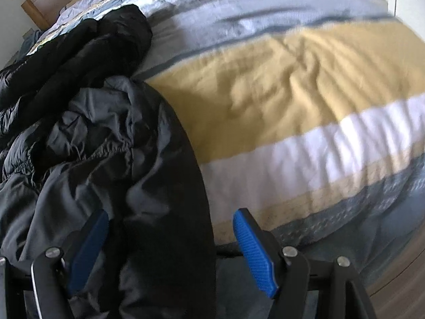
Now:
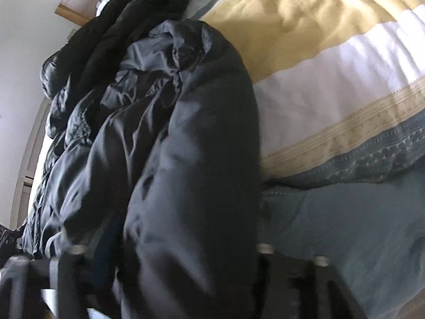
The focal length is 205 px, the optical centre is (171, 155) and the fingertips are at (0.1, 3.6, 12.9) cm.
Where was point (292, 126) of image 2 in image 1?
[218, 211]
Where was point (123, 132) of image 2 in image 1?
[72, 193]
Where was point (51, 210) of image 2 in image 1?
out of view
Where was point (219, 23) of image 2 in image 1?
[171, 89]
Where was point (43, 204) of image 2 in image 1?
out of view
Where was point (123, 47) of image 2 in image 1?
[76, 85]
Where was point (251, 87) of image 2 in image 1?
[195, 173]
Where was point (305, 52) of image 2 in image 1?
[242, 145]
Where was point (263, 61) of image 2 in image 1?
[204, 145]
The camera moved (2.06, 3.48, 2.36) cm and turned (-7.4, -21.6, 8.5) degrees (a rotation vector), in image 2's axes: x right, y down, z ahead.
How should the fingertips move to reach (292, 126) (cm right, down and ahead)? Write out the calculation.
In image 1: (218, 211)
Lens distortion: too large to triangulate
Estimated depth ≈ 11.5 cm
Right of the camera ≈ 7.8 cm
Down from the camera ≈ -1.9 cm
Offset = (right, down, depth) - fingertips = (7.8, -1.9, 11.5) - (0.1, 3.6, 12.9) = (7.7, -5.5, -1.4) cm
If I closed now, would that point be between the fingertips? no
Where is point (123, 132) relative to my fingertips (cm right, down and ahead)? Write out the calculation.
In image 1: (72, 193)
Lens distortion: too large to triangulate
Estimated depth ≈ 14.8 cm
Right of the camera = (x - centre x) * depth / focal length = (123 - 171) * 14.8 / 205 = -3.5 cm
Down from the camera = (y - centre y) * depth / focal length = (132 - 155) * 14.8 / 205 = -1.7 cm
Offset = (right, down, depth) - fingertips = (-3.5, -1.7, 14.8) - (0.1, 3.6, 12.9) = (-3.6, -5.3, 1.9) cm
If I closed now, would that point be between the fingertips? no
